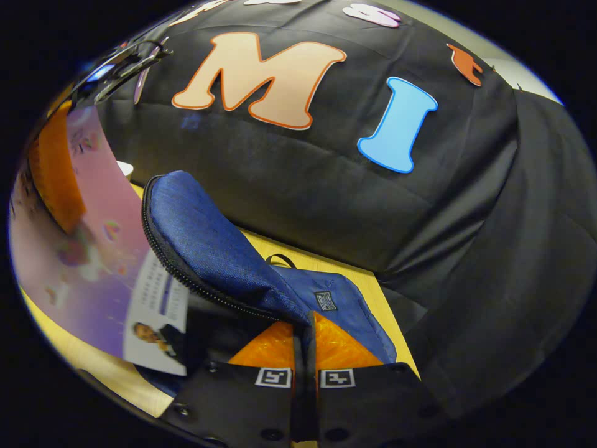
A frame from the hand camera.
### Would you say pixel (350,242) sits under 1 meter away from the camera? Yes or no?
Yes.

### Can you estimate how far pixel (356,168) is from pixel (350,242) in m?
About 0.227 meters.

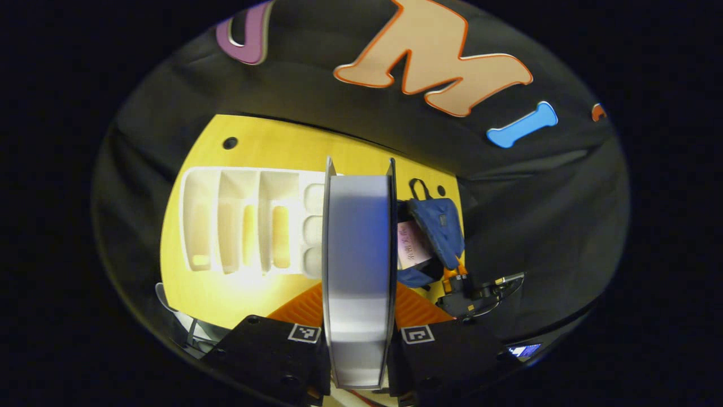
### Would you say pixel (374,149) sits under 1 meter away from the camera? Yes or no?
Yes.

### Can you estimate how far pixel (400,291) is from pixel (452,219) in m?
About 0.582 meters.

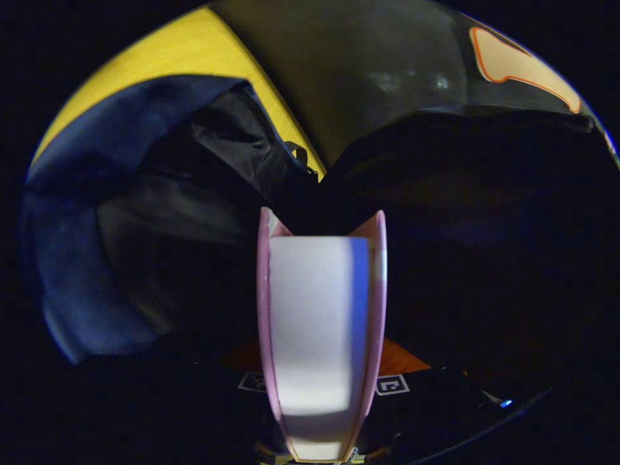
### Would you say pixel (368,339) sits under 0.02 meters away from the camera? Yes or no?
No.

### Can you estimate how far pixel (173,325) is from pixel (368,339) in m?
About 0.117 meters.

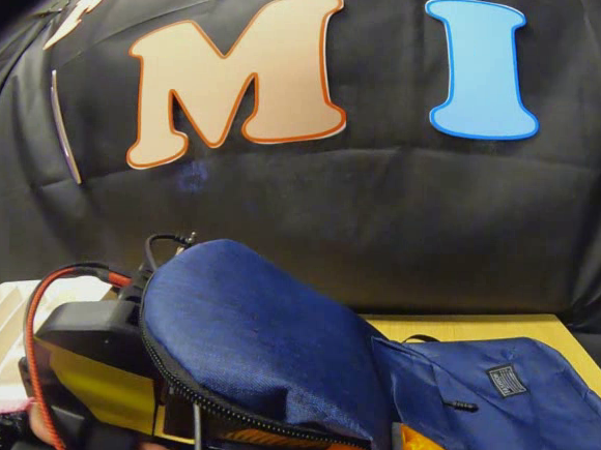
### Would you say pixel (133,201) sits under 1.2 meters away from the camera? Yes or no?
Yes.

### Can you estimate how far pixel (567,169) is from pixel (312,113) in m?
About 0.393 meters.

